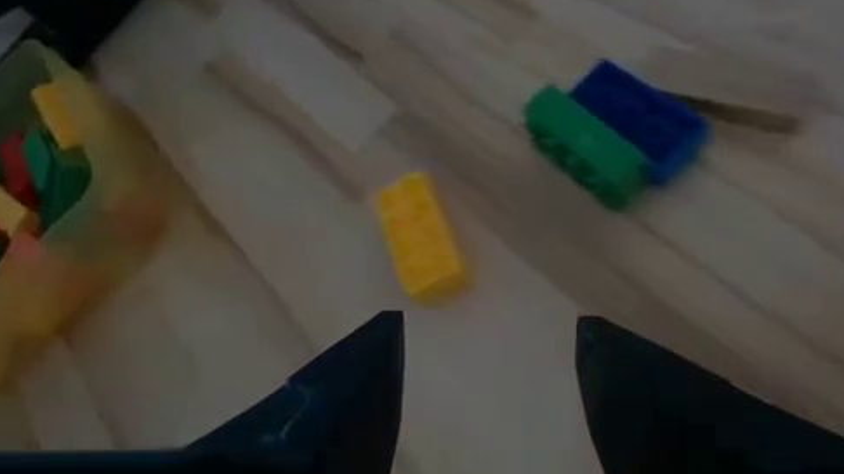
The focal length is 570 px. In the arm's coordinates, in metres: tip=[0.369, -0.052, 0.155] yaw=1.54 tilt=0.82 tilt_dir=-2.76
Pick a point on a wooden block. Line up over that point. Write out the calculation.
Wooden block: pixel (49, 101)
Spot straight below the gripper: (612, 404)
Error right in the picture ≈ -0.369 m
Error up in the picture ≈ 0.218 m
Picture right, in the arm's axes = (cos(yaw), sin(yaw)) = (cos(1.54), sin(1.54)) = (0.031, 1.000)
Picture up, in the arm's axes = (-sin(yaw), cos(yaw)) = (-1.000, 0.031)
Move = error right · picture right + error up · picture up = -0.369 · (0.031, 1.000) + 0.218 · (-1.000, 0.031) = (-0.229, -0.362) m
New position = tip + move = (0.369, -0.052) + (-0.229, -0.362) = (0.140, -0.414) m
Distance to move = √((-0.229)² + (-0.362)²) = 0.428 m
Lined up to begin with (within 0.02 m)? 0.428 ≥ 0.02, so no
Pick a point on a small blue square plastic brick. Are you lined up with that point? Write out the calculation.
Small blue square plastic brick: pixel (643, 113)
Spot straight below the gripper: (612, 404)
Error right in the picture ≈ 0.031 m
Error up in the picture ≈ 0.128 m
Picture right, in the arm's axes = (cos(yaw), sin(yaw)) = (cos(1.54), sin(1.54)) = (0.031, 1.000)
Picture up, in the arm's axes = (-sin(yaw), cos(yaw)) = (-1.000, 0.031)
Move = error right · picture right + error up · picture up = 0.031 · (0.031, 1.000) + 0.128 · (-1.000, 0.031) = (-0.127, 0.035) m
New position = tip + move = (0.369, -0.052) + (-0.127, 0.035) = (0.242, -0.017) m
Distance to move = √((-0.127)² + 0.035²) = 0.132 m
Lined up (within 0.02 m)? 0.132 ≥ 0.02, so no
